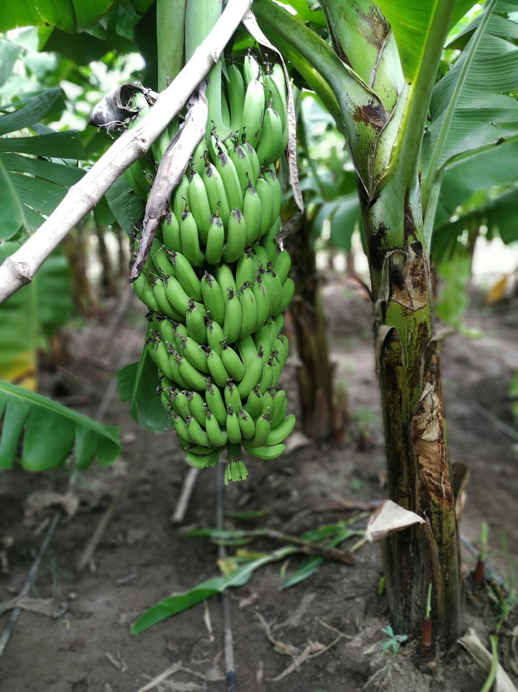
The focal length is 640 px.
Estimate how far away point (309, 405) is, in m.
2.566
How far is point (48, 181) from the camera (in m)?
1.417
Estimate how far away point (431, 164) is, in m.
1.271
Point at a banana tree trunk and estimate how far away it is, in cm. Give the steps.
Location: (311, 338)
Opposite edges: (301, 216), (321, 440)
Size in pixels = sqrt((321 - 301)**2 + (440 - 216)**2) = 225 px
True size ~ 86.9 cm
Depth = focal length * true size / size in pixels = 640 * 86.9 / 225 = 247.2 cm
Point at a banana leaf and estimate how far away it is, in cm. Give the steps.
Location: (204, 591)
Opposite edges: (131, 628), (297, 548)
Size in pixels = sqrt((297 - 131)**2 + (628 - 548)**2) = 184 px
True size ~ 51.0 cm
Depth = focal length * true size / size in pixels = 640 * 51.0 / 184 = 177.4 cm
